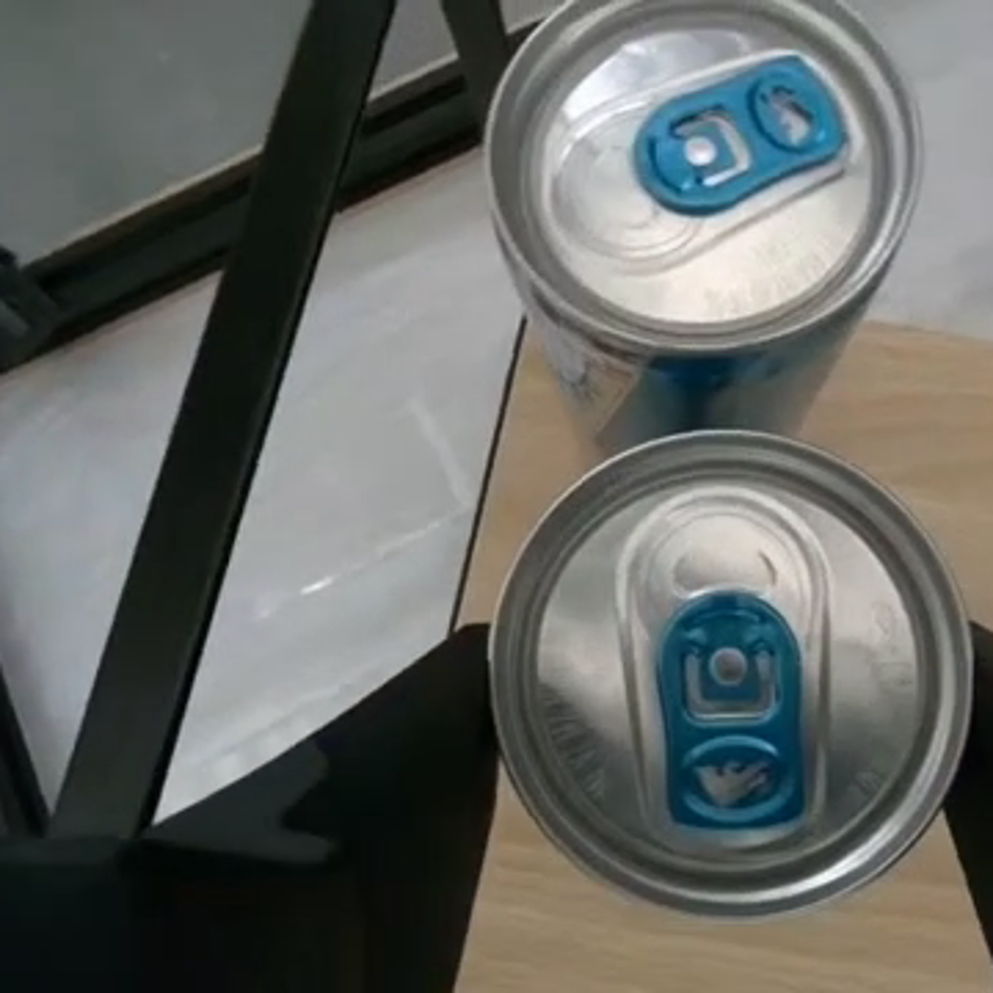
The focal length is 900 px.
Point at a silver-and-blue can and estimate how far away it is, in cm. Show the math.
Position in the image: (704, 133)
Endpoints: (497, 226), (906, 226)
Apparent size = 906 - 497 = 409 px
Actual size ~ 4.7 cm
Distance from the camera = focal length * actual size / apparent size = 900 * 4.7 / 409 = 10.3 cm
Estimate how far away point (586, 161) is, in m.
0.11
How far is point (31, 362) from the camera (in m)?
0.30
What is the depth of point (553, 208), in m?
0.11
